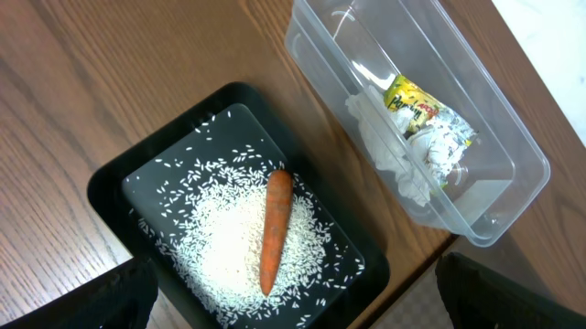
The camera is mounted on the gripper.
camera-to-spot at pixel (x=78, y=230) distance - 29 centimetres
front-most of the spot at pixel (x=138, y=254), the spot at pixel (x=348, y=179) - the spot at pixel (x=138, y=254)
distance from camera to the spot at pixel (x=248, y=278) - 32 centimetres
